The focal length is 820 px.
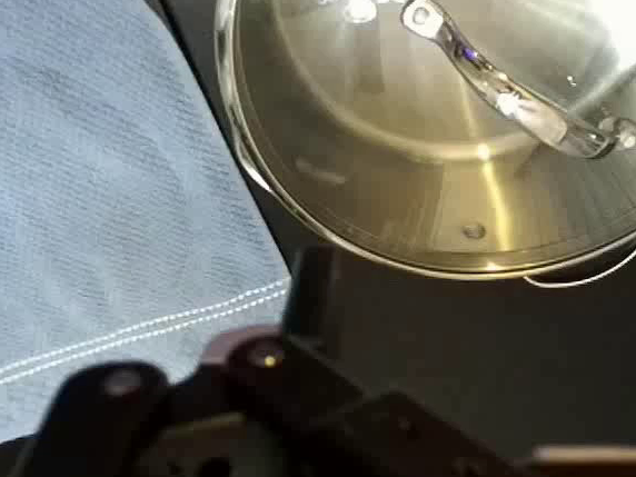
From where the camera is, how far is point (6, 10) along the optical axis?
434mm

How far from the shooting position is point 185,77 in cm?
45.8

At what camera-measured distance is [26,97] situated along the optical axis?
1.526 ft

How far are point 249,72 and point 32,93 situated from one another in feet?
0.41

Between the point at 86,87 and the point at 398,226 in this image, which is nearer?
the point at 398,226

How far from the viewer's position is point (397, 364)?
24.01 inches

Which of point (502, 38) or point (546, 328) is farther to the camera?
point (546, 328)

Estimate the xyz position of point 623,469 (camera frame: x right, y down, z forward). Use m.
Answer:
(0.036, 0.027, 0.093)

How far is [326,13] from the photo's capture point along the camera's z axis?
0.44 meters

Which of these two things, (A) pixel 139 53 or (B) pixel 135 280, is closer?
(A) pixel 139 53

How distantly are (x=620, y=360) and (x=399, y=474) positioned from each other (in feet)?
1.92

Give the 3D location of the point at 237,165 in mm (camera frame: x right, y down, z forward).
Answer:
(-48, -45, 500)

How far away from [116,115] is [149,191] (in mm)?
55

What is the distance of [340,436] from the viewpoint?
0.304 ft

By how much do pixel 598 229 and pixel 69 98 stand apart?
0.30 meters

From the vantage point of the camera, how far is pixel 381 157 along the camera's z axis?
47.9 centimetres

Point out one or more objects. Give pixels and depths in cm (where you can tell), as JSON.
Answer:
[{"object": "arched metal handle", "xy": [513, 95], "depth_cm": 28.8}, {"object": "glass lid", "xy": [408, 182]}]

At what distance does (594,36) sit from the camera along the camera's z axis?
0.45 meters
